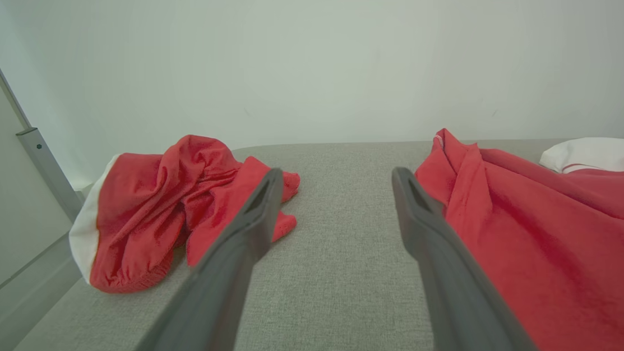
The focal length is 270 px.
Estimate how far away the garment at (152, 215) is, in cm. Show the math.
Real span ~ 17.2 cm
Edge pixels: (99, 289), (209, 138)
Apparent span = sqrt((209 - 99)**2 + (289 - 138)**2) = 187 px
Distance from the camera = focal length * real span / apparent span = 270 * 17.2 / 187 = 24.8 cm
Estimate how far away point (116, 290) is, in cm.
23.3
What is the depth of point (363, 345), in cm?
19.3
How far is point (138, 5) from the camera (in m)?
0.566
